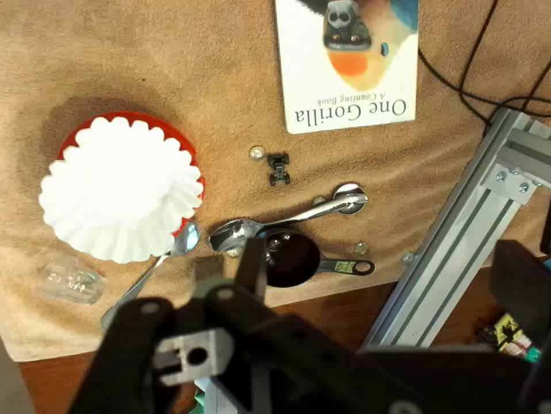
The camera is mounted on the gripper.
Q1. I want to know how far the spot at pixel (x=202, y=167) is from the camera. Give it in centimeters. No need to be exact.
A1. It's about 51 centimeters away.

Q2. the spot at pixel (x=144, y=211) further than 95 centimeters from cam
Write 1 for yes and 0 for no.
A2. 0

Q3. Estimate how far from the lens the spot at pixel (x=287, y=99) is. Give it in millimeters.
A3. About 483 millimeters from the camera.

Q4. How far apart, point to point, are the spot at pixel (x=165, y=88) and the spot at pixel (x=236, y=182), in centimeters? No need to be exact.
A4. Around 13 centimeters, point to point.

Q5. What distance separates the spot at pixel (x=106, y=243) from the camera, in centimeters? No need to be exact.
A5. Roughly 45 centimeters.

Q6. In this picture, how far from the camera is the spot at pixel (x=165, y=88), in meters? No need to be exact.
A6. About 0.47 meters from the camera.

